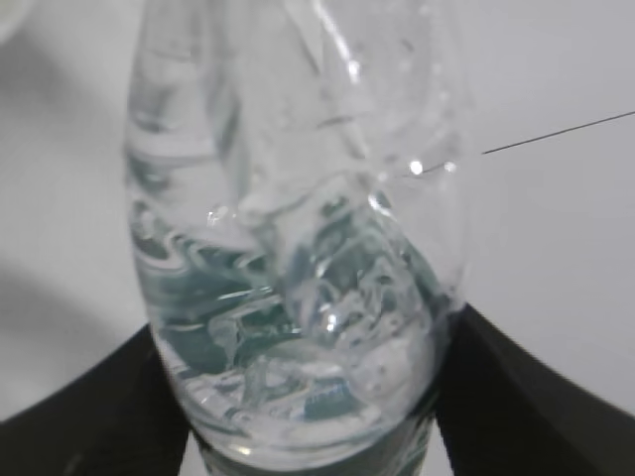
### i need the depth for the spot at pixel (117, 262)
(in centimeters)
The depth is 22.4 centimeters.

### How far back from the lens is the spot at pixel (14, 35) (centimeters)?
Roughly 20.6 centimeters from the viewpoint.

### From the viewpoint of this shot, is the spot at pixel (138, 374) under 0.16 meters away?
Yes.

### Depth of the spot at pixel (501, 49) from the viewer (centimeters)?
That's 51.5 centimeters.

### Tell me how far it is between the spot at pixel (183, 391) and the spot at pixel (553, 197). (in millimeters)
About 390 millimeters, straight-line.

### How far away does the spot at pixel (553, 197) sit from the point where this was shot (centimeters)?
About 41.4 centimeters from the camera.

